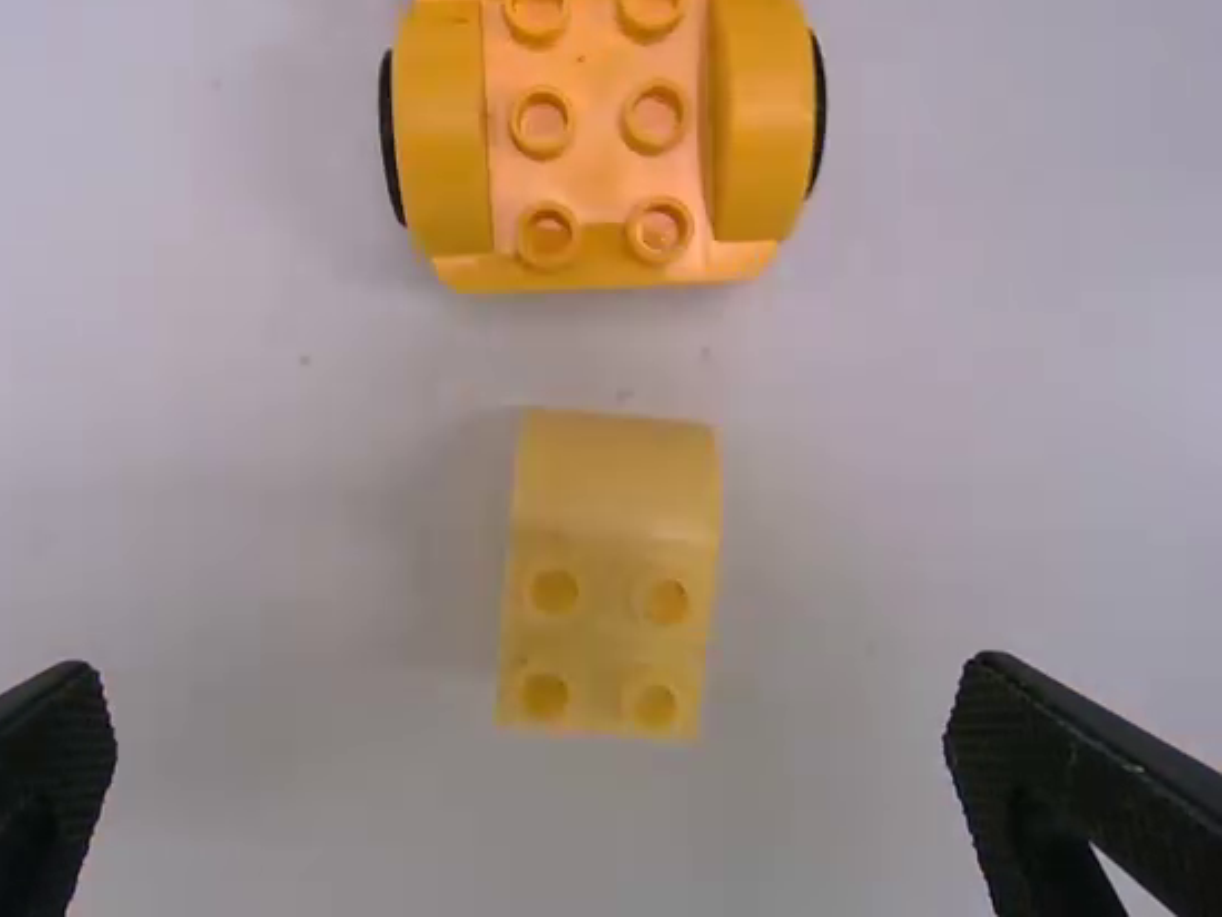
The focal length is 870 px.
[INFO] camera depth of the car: 0.122 meters
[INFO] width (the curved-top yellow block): 0.032 meters
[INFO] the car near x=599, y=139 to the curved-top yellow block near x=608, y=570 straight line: 0.064 meters
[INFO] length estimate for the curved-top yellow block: 0.049 meters
